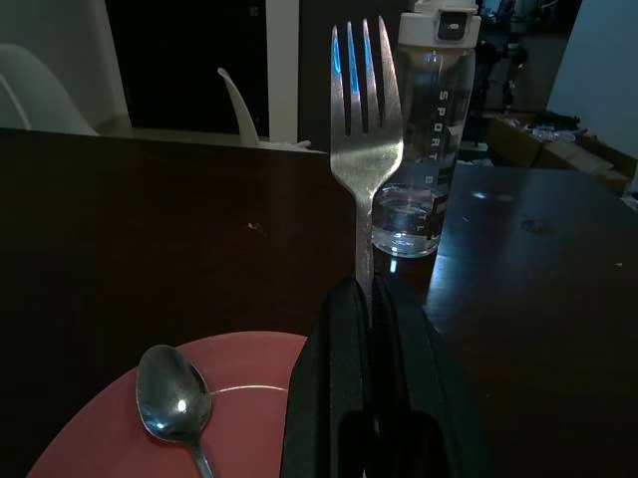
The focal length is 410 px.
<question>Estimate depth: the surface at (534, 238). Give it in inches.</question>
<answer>~16.6 in</answer>
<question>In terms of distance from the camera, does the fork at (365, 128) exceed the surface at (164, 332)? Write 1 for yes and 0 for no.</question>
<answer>0</answer>
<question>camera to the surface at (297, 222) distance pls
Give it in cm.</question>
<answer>~44.5 cm</answer>
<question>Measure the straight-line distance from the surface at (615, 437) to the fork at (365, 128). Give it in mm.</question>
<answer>~249 mm</answer>
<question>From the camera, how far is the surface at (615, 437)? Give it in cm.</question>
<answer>~23.9 cm</answer>
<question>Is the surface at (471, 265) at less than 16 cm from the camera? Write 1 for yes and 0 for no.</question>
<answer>0</answer>
